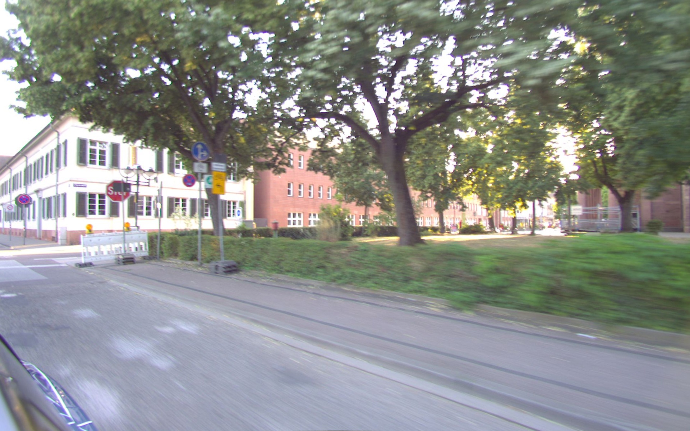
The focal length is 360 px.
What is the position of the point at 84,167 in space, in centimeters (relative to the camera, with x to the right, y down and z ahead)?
(-1697, -301, 2381)

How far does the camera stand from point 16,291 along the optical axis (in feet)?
26.4

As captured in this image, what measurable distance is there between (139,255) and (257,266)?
6950 millimetres

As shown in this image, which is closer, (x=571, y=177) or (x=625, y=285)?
(x=625, y=285)

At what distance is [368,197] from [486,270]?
62.3 feet

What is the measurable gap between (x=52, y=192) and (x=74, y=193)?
5.37 meters

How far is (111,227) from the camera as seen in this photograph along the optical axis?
2493 centimetres

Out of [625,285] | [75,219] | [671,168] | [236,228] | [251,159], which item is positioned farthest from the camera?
[75,219]

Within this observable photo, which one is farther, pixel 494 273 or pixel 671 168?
pixel 671 168

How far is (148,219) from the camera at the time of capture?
87.5 feet

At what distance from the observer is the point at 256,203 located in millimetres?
36583

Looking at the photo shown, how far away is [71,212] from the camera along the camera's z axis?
23292mm

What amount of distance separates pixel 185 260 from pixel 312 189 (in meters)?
27.8

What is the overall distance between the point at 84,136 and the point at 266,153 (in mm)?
15482

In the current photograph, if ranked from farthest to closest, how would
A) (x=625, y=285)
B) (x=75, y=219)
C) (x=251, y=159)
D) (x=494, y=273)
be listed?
1. (x=75, y=219)
2. (x=251, y=159)
3. (x=494, y=273)
4. (x=625, y=285)

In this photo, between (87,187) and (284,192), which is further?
(284,192)

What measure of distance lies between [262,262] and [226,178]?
2504 mm

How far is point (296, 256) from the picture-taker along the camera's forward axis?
857 cm

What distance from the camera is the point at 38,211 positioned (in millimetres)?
30842

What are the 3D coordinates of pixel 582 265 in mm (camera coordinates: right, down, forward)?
(3123, 648, 4623)

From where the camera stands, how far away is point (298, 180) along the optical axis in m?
38.0

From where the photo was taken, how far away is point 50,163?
91.3ft

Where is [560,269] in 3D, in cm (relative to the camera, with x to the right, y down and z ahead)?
(297, 72, 482)
